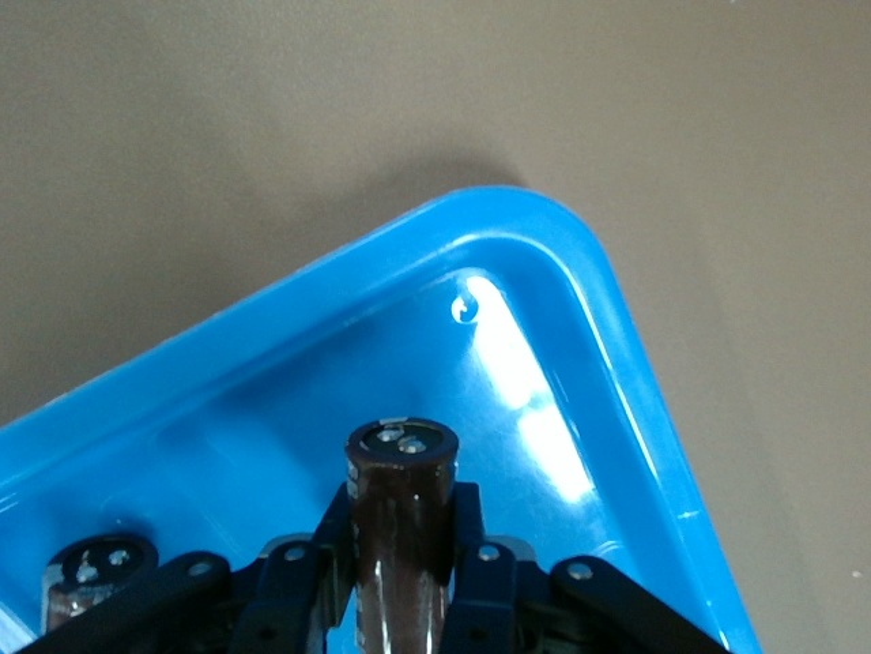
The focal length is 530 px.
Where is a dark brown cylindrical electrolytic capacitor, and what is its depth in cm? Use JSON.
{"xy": [400, 457], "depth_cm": 12.7}
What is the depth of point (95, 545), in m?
0.17
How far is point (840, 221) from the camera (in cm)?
18.1
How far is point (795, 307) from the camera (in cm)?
18.7
